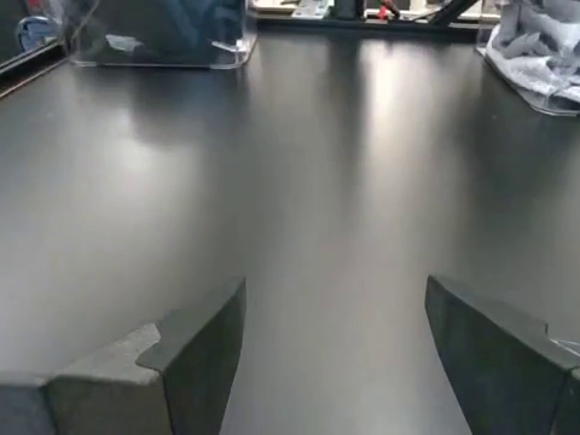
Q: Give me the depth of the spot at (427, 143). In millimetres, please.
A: 376 millimetres
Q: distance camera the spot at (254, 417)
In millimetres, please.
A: 179 millimetres
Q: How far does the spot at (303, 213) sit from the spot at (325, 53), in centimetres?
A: 37.1 centimetres
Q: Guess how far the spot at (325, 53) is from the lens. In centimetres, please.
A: 57.6 centimetres
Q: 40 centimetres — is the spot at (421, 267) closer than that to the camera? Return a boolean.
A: True
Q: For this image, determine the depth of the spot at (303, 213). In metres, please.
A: 0.294 metres
